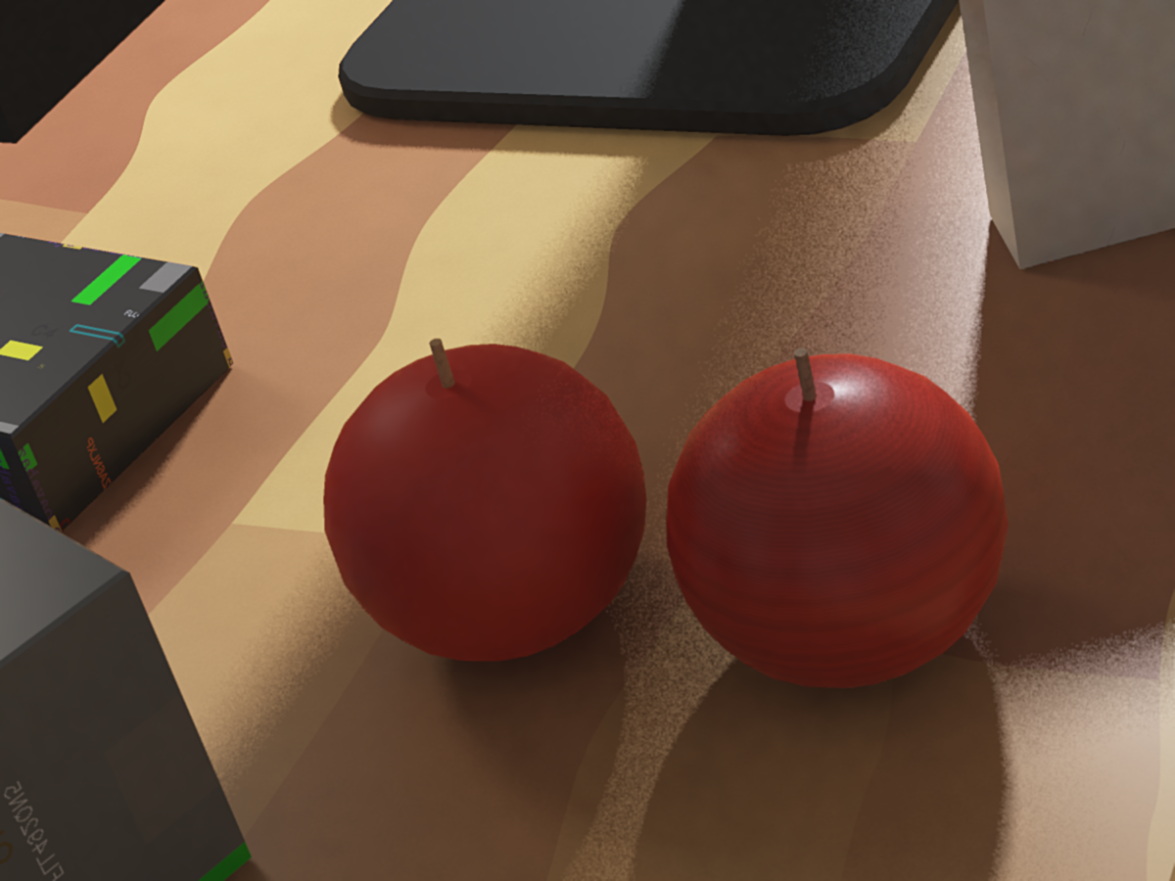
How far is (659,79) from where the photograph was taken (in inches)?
26.08

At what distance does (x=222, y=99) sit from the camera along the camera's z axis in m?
0.731

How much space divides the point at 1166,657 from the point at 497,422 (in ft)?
0.436

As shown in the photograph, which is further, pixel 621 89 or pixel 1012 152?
pixel 621 89

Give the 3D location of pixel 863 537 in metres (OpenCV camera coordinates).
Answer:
(0.049, 0.017, 0.439)

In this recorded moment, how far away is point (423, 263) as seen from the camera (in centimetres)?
63.4

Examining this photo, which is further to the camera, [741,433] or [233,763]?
[233,763]

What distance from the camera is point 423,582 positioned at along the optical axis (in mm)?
472

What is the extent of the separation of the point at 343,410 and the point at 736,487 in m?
0.166

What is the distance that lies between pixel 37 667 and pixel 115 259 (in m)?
0.202

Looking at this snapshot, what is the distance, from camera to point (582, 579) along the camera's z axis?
47.8 centimetres

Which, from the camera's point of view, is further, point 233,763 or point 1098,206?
point 1098,206

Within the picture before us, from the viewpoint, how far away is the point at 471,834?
0.468m

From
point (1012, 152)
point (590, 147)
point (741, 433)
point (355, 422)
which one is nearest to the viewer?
point (741, 433)

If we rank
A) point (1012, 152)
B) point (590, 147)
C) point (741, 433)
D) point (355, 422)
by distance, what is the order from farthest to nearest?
point (590, 147)
point (1012, 152)
point (355, 422)
point (741, 433)

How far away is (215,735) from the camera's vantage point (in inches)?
19.93

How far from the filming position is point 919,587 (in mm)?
444

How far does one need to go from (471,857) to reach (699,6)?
30.6 cm

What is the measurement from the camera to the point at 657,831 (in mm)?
458

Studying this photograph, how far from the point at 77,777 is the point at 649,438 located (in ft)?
0.547

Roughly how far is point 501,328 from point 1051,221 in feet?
0.436

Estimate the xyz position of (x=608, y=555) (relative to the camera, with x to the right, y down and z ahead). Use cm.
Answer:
(0.4, 2.2, 48.1)

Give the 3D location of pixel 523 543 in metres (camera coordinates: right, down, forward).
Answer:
(-0.012, 0.019, 0.469)
